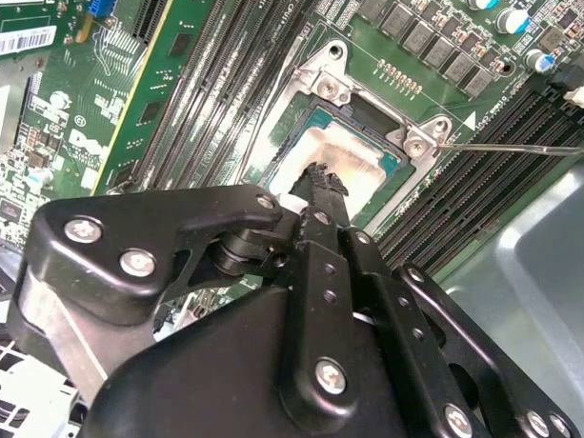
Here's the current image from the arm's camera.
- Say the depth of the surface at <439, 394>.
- 7.0cm.
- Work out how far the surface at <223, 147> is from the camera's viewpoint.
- 17.4cm.
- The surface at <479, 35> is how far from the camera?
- 14.4cm.
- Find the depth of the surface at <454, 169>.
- 17.1cm.
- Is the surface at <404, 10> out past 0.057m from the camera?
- Yes.
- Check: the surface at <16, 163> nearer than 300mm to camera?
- Yes.
